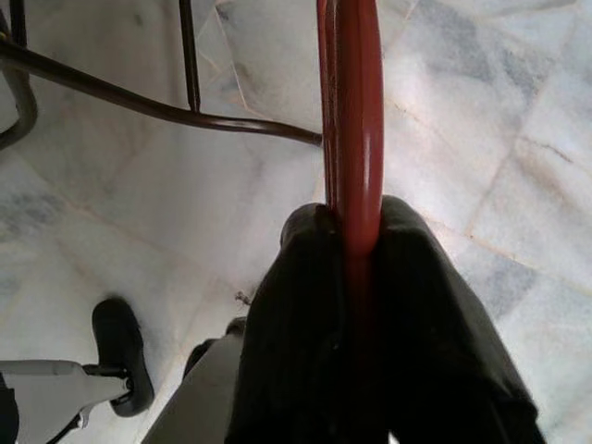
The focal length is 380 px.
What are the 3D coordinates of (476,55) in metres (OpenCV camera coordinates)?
(0.327, -0.293, 0.675)

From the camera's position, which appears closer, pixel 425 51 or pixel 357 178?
pixel 357 178

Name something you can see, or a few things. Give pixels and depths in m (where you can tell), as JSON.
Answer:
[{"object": "red hanger", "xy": [351, 121]}, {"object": "pale marble floor", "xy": [499, 139], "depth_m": 0.659}]

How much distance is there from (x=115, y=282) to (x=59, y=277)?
99 millimetres

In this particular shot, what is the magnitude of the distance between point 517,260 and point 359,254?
0.683 meters

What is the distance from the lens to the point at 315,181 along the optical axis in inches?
25.69

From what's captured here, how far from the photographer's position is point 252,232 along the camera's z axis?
64.5 cm

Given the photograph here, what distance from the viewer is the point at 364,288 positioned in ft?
0.222

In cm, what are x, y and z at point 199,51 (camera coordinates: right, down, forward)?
(-18.0, -30.5, 68.3)

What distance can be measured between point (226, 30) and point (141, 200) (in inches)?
13.75

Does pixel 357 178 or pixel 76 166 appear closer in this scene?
pixel 357 178

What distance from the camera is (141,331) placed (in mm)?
628

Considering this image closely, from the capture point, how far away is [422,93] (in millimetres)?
668

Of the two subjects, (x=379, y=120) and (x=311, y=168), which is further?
(x=311, y=168)

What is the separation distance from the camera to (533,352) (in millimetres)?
631

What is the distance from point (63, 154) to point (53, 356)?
351mm

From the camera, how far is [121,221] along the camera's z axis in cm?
65.1

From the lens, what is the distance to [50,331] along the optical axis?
0.632 m
